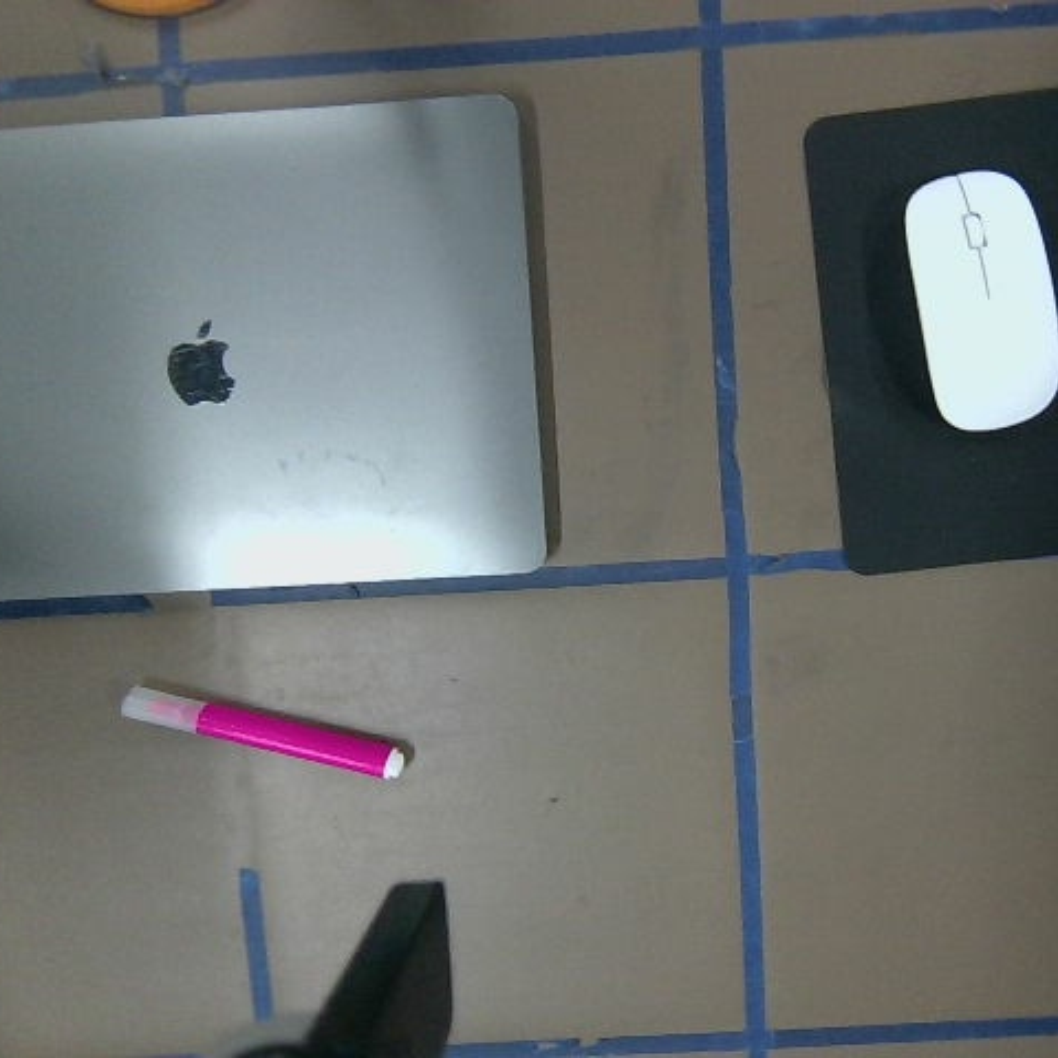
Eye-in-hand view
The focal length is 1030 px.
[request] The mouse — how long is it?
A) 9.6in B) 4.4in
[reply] B
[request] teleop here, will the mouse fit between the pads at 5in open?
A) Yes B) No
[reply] A
